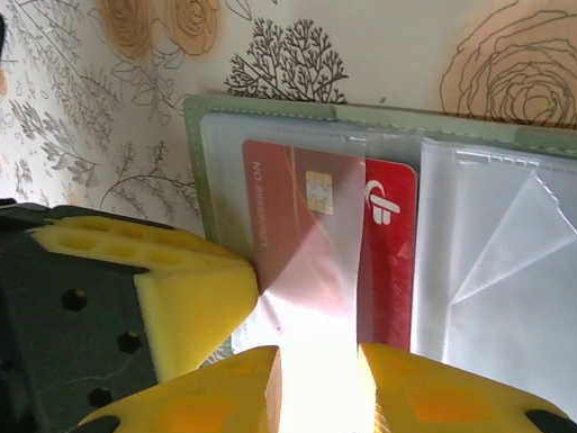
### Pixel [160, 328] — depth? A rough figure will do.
~5 in

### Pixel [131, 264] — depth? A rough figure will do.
~5 in

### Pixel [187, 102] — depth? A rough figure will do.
~6 in

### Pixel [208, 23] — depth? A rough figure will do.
~5 in

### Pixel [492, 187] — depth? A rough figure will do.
~3 in

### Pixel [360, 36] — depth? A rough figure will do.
~4 in

